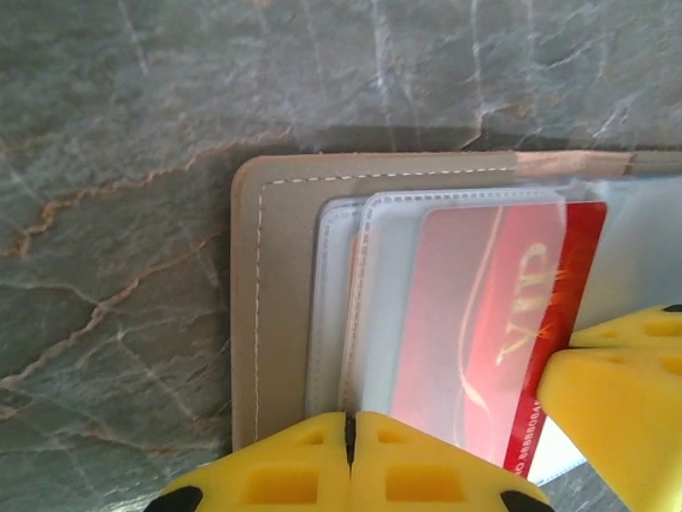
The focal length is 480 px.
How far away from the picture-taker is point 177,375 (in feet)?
0.264

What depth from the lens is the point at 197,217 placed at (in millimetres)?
72

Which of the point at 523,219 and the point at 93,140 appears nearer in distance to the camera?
the point at 93,140

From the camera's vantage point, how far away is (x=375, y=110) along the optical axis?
0.268 feet

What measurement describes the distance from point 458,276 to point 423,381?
0.079 ft

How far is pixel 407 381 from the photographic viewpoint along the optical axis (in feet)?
0.322

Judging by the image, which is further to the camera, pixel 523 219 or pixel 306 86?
pixel 523 219

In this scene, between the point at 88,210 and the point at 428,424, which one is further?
the point at 428,424

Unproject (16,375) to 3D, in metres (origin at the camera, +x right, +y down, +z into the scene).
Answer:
(-0.047, 0.017, 0.067)

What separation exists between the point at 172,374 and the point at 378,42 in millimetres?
65

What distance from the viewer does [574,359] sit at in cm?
11.3

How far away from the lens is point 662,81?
121 mm

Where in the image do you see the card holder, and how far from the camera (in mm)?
(271,296), 80 mm

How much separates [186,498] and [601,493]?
8.35 inches

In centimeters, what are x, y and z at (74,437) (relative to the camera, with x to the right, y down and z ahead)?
(-4.3, 2.9, 7.5)

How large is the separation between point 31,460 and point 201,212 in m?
0.047

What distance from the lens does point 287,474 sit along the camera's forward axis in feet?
0.232

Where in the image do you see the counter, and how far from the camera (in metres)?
[96,152], 0.063 metres

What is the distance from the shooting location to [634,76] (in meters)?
0.114
